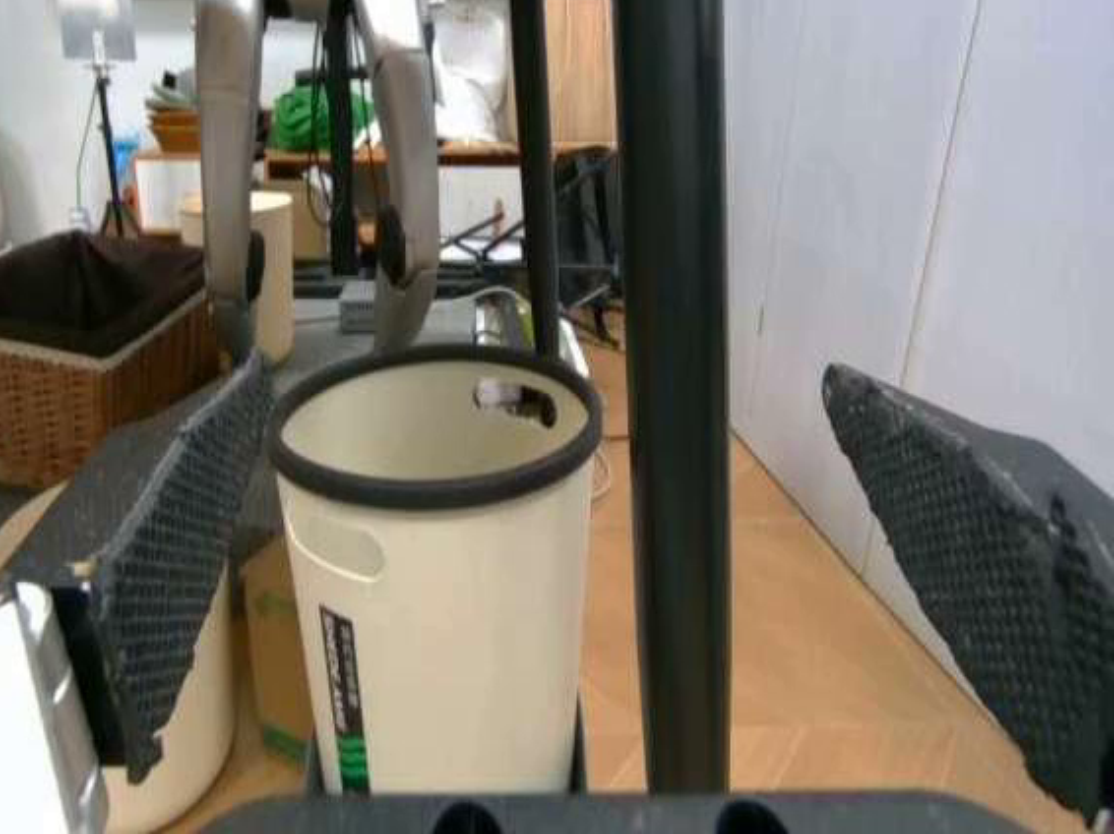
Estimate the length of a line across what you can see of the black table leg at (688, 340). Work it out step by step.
Real size ~ 4.6 cm
Edge pixels: (629, 341), (725, 340)
Apparent size = sqrt((725 - 629)**2 + (341 - 340)**2) = 96 px
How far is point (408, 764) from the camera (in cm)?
40.3
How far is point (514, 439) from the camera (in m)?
0.53
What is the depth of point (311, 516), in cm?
37.2
